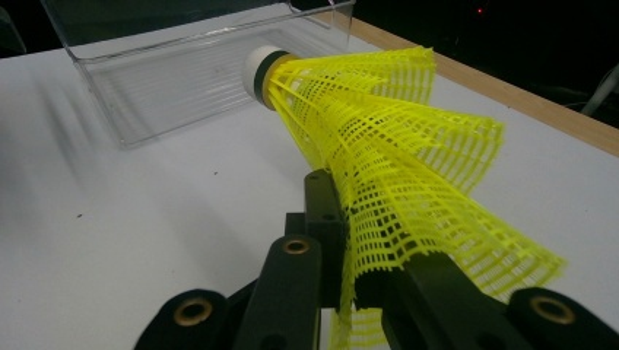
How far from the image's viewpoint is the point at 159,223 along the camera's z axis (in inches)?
8.34

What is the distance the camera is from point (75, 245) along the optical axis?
0.197m

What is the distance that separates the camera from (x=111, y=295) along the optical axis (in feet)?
0.578

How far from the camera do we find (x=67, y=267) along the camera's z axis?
0.187 metres

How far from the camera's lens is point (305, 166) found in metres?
0.258

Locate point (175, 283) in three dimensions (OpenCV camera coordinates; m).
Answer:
(-0.077, 0.063, 0.183)

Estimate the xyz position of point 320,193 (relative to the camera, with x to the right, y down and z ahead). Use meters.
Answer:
(0.003, 0.005, 0.089)

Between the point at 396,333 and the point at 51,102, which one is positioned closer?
the point at 396,333

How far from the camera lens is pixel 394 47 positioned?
460 millimetres

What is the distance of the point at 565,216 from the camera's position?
23.2 centimetres

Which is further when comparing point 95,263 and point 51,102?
point 51,102

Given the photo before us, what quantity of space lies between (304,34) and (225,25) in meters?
0.183

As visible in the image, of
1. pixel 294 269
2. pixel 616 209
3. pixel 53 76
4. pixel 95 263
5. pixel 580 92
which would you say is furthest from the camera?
pixel 580 92

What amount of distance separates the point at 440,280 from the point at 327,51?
317 mm

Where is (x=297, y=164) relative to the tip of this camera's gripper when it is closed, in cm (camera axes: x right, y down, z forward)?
(-1.8, -1.5, 14.7)

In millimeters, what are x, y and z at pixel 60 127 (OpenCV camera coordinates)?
(-219, -42, 278)

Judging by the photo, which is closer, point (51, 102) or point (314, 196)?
point (314, 196)

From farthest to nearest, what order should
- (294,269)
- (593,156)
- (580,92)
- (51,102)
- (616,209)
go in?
(580,92) → (51,102) → (593,156) → (616,209) → (294,269)

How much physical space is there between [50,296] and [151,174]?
0.327ft

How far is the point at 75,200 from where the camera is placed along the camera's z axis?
22.2 centimetres

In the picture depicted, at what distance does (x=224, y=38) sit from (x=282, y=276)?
0.244 meters

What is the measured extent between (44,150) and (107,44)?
0.607 feet

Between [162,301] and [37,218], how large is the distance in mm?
114

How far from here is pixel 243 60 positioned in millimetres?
284

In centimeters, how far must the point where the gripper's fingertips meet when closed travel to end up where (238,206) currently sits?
12.9

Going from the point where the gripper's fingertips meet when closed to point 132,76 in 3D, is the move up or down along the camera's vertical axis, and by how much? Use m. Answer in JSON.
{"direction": "up", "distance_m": 0.079}

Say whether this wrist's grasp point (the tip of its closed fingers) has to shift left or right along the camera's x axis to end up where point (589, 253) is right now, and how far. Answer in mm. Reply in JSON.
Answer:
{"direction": "right", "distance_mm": 179}
